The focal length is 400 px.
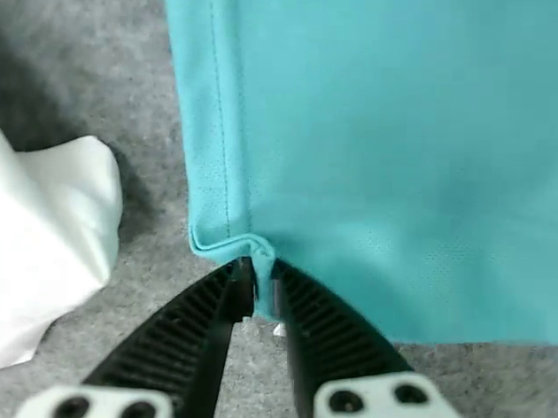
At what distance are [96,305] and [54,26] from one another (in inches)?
3.96

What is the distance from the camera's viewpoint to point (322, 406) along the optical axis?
0.07 metres

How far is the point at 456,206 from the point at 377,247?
0.03 metres

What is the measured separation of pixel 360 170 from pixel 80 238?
88mm

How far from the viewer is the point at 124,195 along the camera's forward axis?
141mm

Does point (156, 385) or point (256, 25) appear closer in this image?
point (156, 385)

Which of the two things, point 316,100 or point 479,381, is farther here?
point 479,381

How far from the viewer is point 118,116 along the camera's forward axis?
130 millimetres

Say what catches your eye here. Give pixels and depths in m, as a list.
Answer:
- white cloth (50,253): 0.106 m

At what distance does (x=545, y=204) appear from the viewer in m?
0.14

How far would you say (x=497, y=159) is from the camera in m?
0.13

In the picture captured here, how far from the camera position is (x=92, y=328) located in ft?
0.53

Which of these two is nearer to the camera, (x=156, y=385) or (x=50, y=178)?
(x=156, y=385)

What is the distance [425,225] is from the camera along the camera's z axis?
0.14 m

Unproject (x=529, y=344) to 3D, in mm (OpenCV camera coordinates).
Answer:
(106, 57, 175)

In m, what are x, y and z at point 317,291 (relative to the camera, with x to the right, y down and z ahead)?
(0.011, 0.023, 0.111)

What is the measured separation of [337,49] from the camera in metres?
0.12
